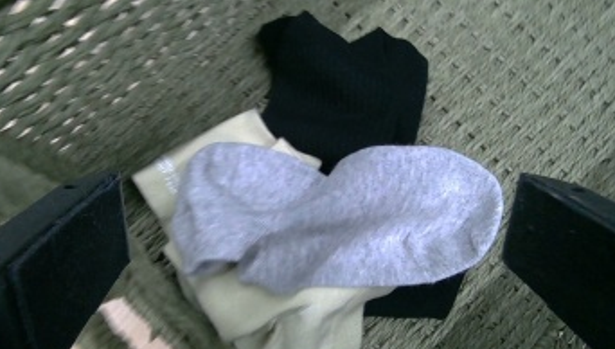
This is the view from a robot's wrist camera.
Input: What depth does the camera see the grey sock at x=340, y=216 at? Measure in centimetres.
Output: The grey sock at x=340, y=216 sits about 16.4 centimetres away.
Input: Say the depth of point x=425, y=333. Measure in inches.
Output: Depth: 8.5 inches.
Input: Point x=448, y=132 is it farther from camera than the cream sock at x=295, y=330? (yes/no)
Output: Yes.
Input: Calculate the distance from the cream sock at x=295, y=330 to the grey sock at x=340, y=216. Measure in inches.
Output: Straight line: 2.5 inches.
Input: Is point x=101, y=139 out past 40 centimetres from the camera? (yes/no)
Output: No.
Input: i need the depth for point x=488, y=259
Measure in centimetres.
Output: I'd estimate 22.4 centimetres.
